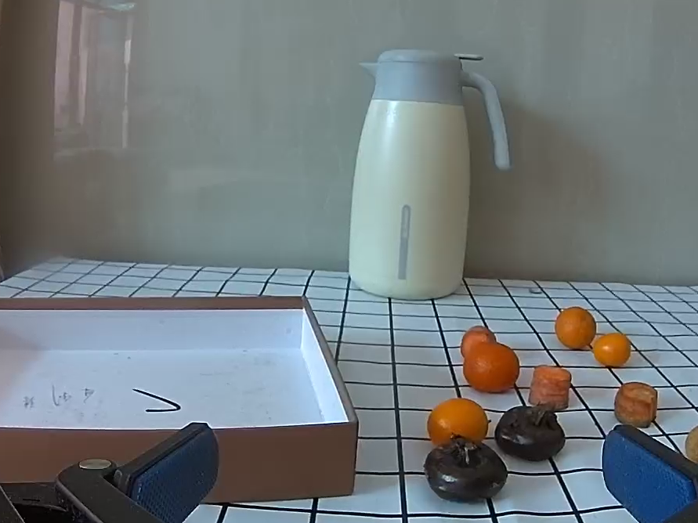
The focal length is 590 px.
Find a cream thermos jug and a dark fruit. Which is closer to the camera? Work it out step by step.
Cream thermos jug: at (410, 186), depth ≈ 62.0 cm
Dark fruit: at (462, 470), depth ≈ 30.5 cm
Comparison: 30.5 < 62.0
Answer: dark fruit
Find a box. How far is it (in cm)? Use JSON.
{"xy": [27, 388], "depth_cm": 36.5}
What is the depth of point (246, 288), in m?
0.66
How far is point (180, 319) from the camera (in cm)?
46.8
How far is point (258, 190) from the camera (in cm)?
74.3
